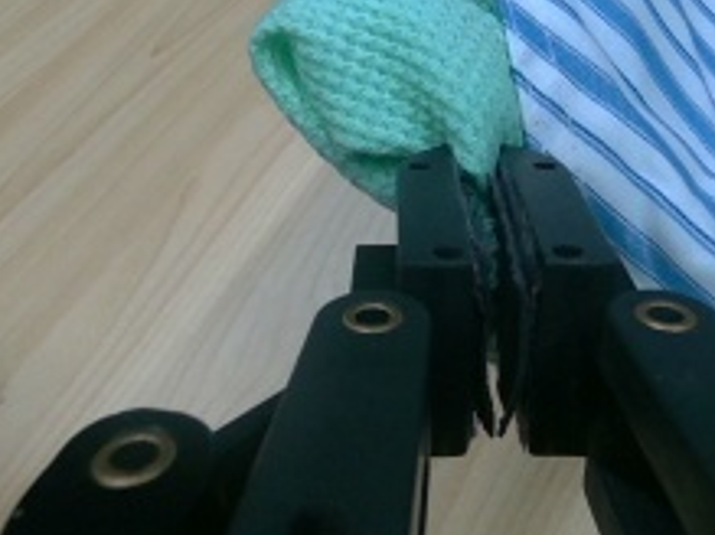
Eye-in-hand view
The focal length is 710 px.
Query: Estimate the distance from the camera to point (527, 50).
Result: 10.5 centimeters.
Query: does the camera sit more than 30 centimeters from point (651, 17)
Return a boolean.
Result: False
Query: Estimate how far point (527, 50) lies from the green cloth located at (386, 37) in the physical scene.
Result: 2.2 centimeters.
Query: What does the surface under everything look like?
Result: Light wood grain
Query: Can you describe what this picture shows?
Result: A black gripper's jaws are at the edge of a mint green textured cloth, next to a blue and white striped fabric on a pale wooden surface.
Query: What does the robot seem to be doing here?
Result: Gripping or moving a cloth
Query: Need to know the nearer one: the green cloth located at (386, 37) or point (37, 194).
Result: The green cloth located at (386, 37).
